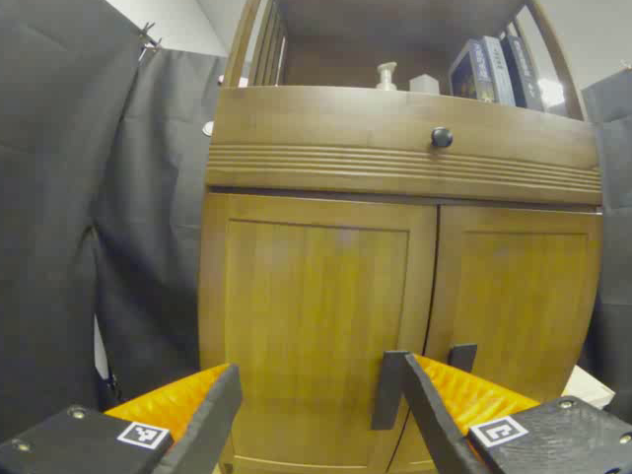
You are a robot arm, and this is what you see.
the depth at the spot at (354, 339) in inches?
11.2 inches

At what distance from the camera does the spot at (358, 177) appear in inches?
10.9 inches

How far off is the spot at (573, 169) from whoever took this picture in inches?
10.9 inches

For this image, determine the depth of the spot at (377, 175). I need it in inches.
10.9 inches

